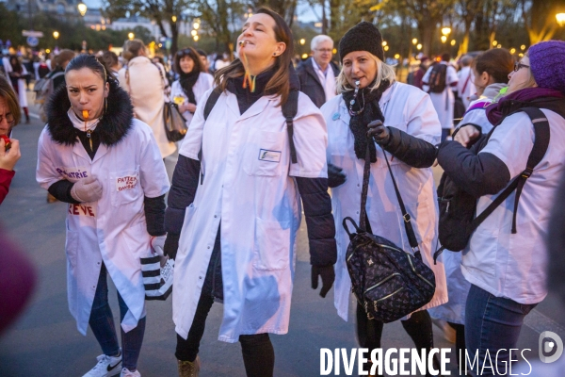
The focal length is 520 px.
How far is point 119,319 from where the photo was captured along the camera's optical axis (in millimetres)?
4027

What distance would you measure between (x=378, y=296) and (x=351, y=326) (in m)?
1.59

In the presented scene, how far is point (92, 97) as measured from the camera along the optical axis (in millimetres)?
2844

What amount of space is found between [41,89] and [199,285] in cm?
672

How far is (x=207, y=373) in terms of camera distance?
3309 mm

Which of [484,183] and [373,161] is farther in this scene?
[373,161]

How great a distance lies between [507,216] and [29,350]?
319 cm

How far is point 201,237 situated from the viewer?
8.48 feet

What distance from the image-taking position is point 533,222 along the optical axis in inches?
86.8

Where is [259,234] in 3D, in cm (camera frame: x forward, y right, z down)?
(251, -11, 22)

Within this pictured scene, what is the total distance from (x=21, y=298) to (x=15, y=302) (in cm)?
3

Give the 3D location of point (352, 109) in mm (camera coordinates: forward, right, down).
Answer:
(2992, 407, -457)

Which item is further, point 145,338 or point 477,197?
point 145,338

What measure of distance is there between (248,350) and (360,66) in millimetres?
1684

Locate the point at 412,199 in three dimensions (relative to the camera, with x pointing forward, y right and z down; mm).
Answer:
(2941, 745, 62)

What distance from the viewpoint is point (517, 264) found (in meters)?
2.21

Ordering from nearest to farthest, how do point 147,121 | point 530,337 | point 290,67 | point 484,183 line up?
1. point 484,183
2. point 290,67
3. point 530,337
4. point 147,121

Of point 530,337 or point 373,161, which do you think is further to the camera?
point 530,337

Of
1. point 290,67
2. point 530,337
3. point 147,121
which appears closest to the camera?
point 290,67

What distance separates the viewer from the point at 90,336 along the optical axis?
3.80 meters

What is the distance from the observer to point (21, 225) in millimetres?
6188

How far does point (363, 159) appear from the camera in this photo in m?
2.94

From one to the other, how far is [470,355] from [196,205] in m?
1.51
